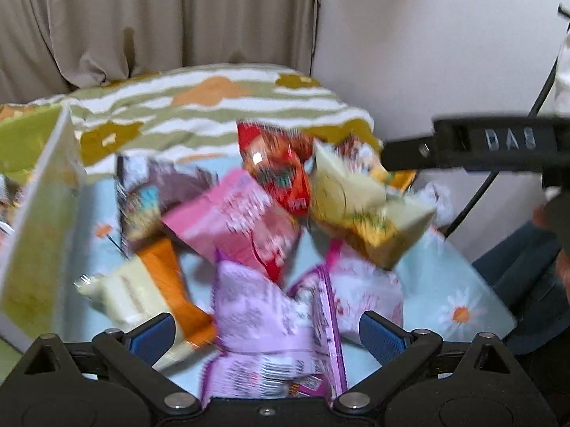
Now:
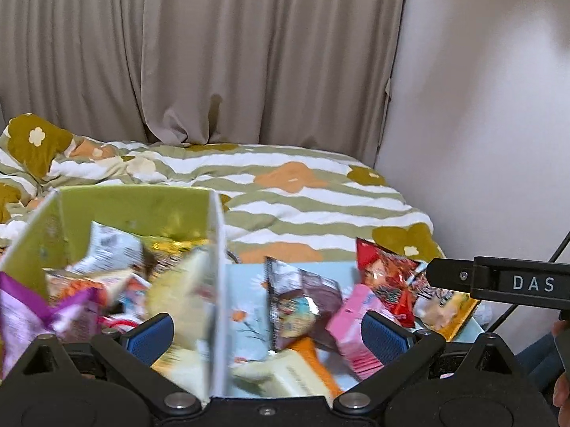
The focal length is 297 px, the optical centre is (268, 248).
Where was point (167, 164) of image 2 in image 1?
[84, 107]
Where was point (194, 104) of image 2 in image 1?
[108, 43]
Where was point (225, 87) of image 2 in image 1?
[136, 18]
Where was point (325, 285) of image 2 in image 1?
[178, 172]
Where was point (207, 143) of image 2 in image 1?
[127, 78]
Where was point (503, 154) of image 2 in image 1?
[445, 41]
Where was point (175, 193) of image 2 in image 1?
[32, 119]
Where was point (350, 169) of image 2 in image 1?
[279, 76]
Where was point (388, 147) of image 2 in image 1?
[322, 52]
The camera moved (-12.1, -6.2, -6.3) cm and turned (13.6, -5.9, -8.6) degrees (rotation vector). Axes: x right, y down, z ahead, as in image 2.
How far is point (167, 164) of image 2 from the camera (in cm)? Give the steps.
Match in image 1: (84, 107)
Lens distortion: too large to triangulate
Estimated depth ≈ 109.6 cm
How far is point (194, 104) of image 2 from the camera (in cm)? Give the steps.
Match in image 1: (108, 43)
Lens distortion: too large to triangulate
Estimated depth ≈ 123.8 cm
